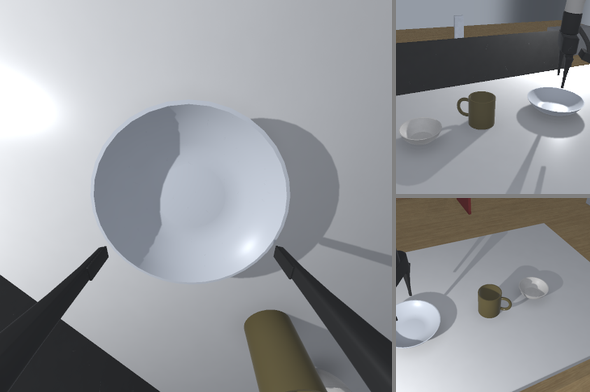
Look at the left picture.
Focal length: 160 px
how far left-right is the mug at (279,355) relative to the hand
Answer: Something like 4.2in to the right.
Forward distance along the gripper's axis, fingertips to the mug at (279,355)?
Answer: 1.8in forward.
